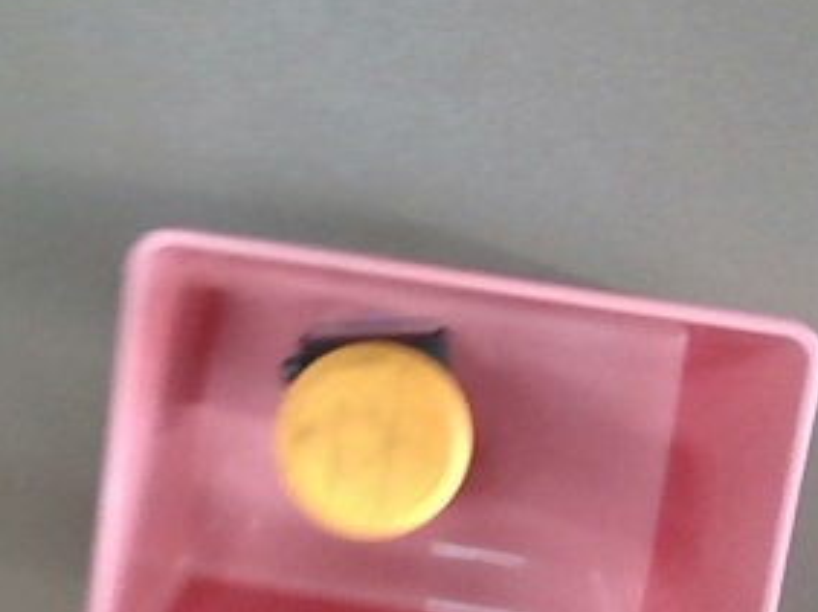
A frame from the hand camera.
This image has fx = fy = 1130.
**Question:** Find the box at pixel <755, 506> in the image. Is the button to the right or left of it?
**Answer:** left

**Question:** Would the robot find the button too wide for its fingers, which open to 17 millimeters?
**Answer:** Yep.

